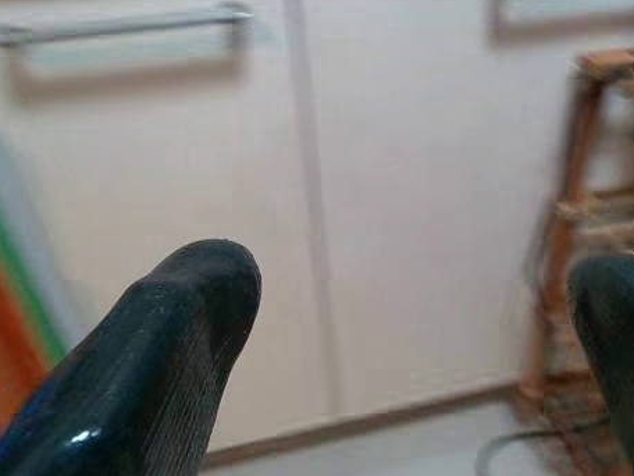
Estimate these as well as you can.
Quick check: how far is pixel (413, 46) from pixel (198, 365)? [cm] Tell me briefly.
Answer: I get 51.6 cm.
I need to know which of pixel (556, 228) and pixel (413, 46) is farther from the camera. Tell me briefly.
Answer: Pixel (556, 228) is more distant.
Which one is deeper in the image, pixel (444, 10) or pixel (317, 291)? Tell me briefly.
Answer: Pixel (317, 291) is the farther one.
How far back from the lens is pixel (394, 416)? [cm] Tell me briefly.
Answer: About 93.8 cm from the camera.
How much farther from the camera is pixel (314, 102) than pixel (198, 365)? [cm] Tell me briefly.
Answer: Around 48.1 cm, I think.
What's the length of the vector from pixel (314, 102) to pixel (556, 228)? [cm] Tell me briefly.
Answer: Around 35.3 cm.
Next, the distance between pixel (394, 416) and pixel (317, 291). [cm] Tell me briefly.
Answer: Roughly 33.8 cm in a straight line.
